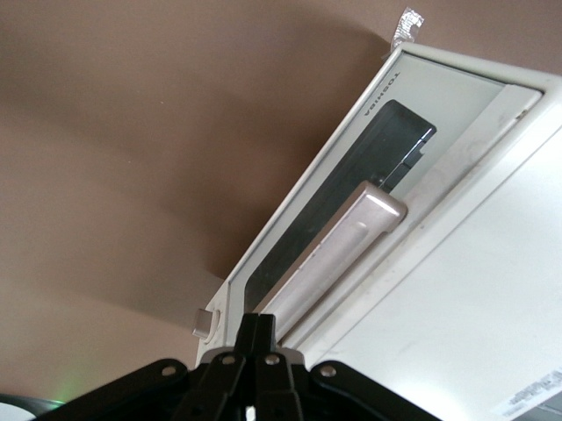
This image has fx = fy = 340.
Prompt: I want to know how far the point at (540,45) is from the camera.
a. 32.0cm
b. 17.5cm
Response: a. 32.0cm

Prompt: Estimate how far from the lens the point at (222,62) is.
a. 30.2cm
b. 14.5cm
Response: a. 30.2cm

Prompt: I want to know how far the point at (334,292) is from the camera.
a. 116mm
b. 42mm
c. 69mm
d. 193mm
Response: d. 193mm

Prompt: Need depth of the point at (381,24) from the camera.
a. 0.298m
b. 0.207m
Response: a. 0.298m

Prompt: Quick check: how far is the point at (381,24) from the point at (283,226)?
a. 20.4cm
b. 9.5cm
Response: a. 20.4cm

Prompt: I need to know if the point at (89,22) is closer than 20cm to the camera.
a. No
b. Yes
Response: a. No

